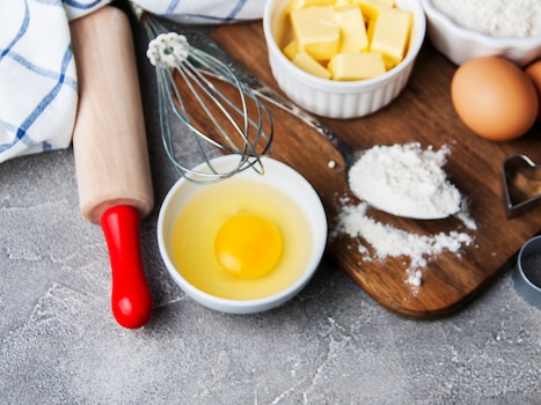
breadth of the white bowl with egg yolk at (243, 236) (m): 0.095
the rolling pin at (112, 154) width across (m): 0.042
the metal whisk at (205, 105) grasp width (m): 0.060
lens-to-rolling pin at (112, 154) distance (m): 0.823
